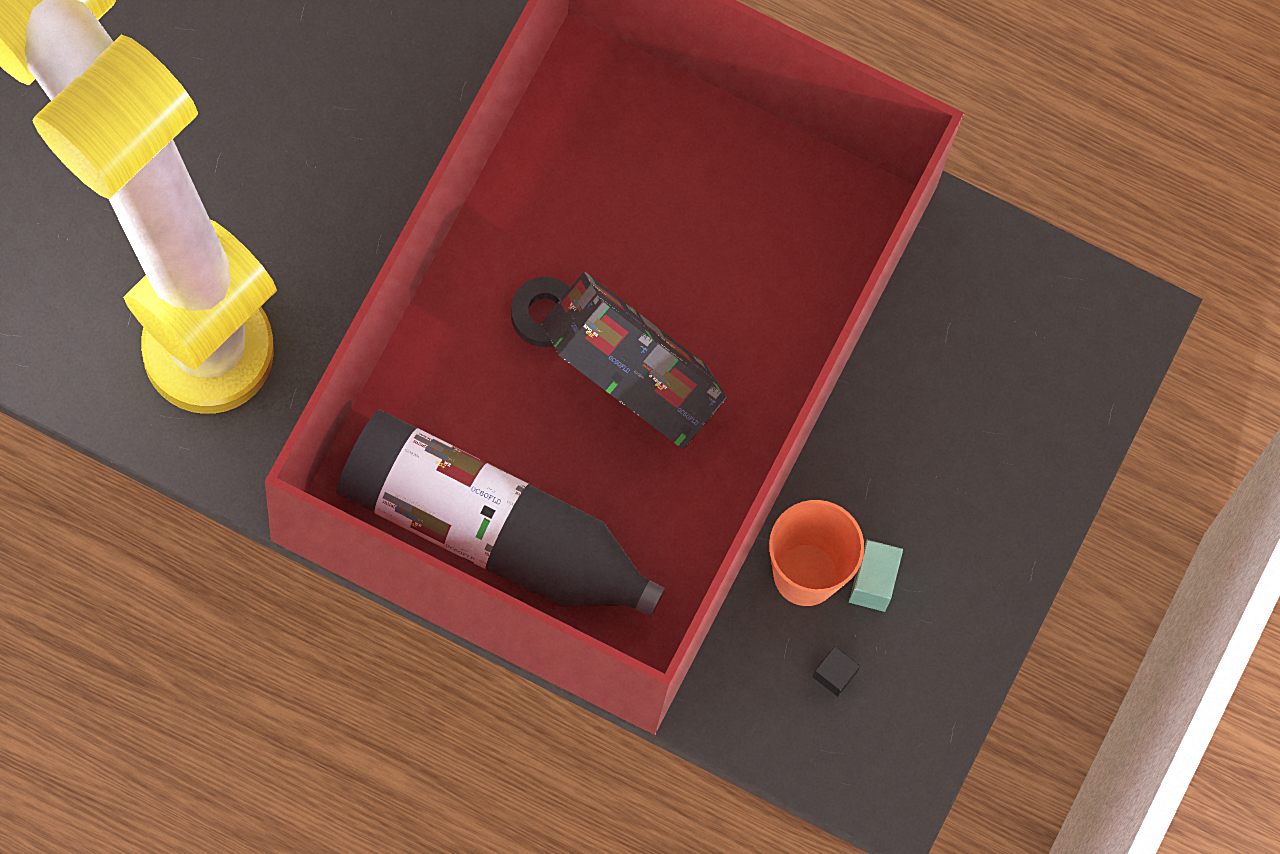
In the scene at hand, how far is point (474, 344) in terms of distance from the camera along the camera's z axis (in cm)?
429.2

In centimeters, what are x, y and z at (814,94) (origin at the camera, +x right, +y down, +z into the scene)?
(16.3, -31.1, 426.5)

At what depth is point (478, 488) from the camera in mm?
4165

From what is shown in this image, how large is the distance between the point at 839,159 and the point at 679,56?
18.2 cm

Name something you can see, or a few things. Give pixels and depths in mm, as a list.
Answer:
- bottle (491,518): 4158 mm
- block (836,671): 4199 mm

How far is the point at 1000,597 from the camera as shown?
425.7 centimetres

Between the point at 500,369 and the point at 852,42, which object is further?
the point at 852,42

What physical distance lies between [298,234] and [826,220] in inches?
19.78

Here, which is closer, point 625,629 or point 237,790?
point 625,629

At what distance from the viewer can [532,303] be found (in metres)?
4.305

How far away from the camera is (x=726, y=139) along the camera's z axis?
435.9 centimetres

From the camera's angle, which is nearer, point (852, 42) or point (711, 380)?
point (711, 380)

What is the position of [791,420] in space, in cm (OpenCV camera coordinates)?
(14.3, -0.6, 428.8)

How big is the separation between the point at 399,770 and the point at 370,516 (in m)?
0.728

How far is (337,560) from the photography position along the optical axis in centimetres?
417.5

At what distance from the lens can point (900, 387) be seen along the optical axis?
169.52 inches

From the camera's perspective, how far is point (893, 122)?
4233mm

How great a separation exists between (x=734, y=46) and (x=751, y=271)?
0.221 meters
